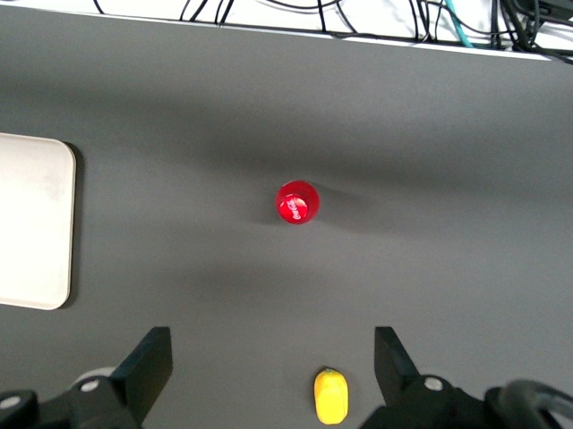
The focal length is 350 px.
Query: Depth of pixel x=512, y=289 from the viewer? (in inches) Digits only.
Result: 20
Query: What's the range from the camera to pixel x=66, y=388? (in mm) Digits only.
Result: 563
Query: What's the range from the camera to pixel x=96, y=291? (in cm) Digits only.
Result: 54
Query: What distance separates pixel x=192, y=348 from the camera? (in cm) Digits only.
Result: 54
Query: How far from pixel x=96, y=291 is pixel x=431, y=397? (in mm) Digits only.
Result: 574
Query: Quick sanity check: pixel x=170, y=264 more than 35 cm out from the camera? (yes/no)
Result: yes
